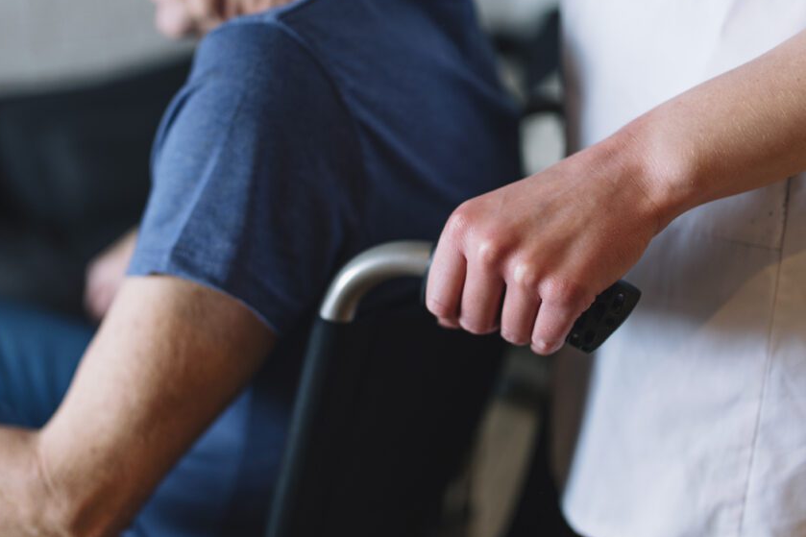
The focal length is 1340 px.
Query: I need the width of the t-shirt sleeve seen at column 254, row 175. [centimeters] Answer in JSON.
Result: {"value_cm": 18.0}
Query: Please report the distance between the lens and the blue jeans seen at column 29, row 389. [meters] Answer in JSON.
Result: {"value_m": 1.291}
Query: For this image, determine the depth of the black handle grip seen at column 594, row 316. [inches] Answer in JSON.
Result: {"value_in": 29.9}
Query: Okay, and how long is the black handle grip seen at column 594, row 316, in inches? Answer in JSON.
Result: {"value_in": 4.6}
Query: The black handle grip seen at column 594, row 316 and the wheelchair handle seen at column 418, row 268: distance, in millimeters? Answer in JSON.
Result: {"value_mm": 112}
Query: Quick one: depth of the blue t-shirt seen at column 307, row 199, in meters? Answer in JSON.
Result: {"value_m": 0.853}
